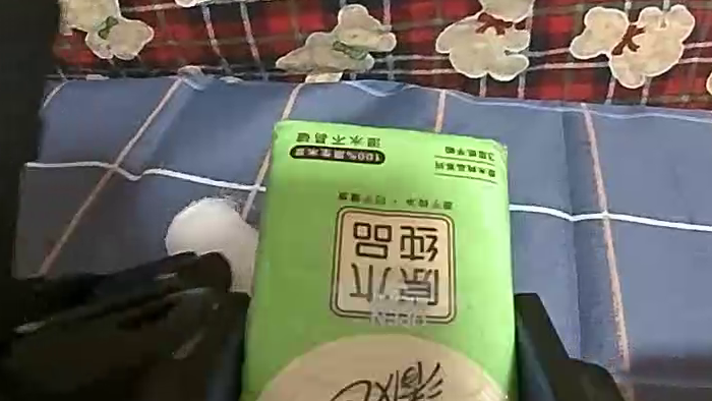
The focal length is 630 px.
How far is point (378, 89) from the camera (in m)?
0.378
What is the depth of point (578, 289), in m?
0.263
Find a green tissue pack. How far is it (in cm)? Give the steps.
Location: (382, 321)
Opposite edges: (252, 295), (513, 316)
Apparent span = √((513 − 252)² + (316 − 295)²) = 262 px
Physical span ≈ 4.5 cm
Depth = focal length × physical span / apparent span = 630 × 4.5 / 262 = 10.8 cm
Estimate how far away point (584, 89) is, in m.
0.381
